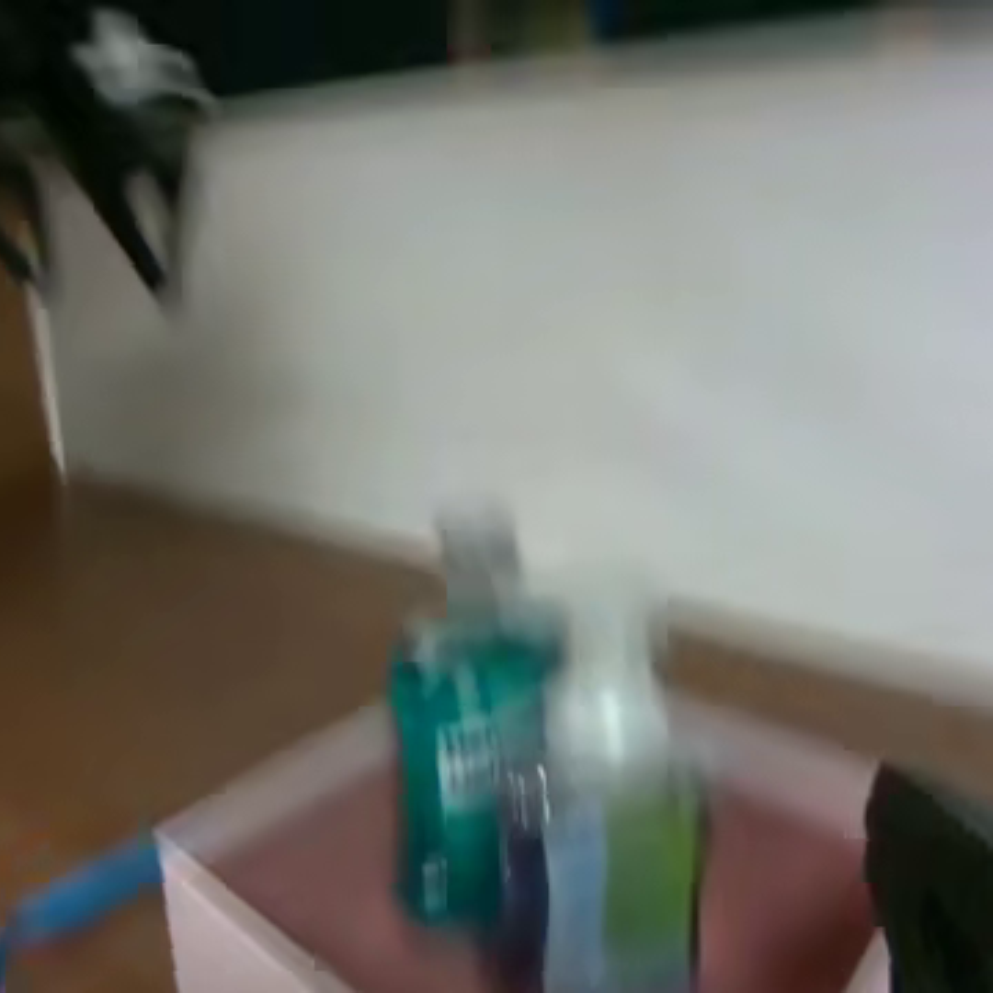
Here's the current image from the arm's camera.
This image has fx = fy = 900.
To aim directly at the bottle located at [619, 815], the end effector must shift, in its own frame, down.
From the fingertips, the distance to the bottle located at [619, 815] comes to 234 mm.
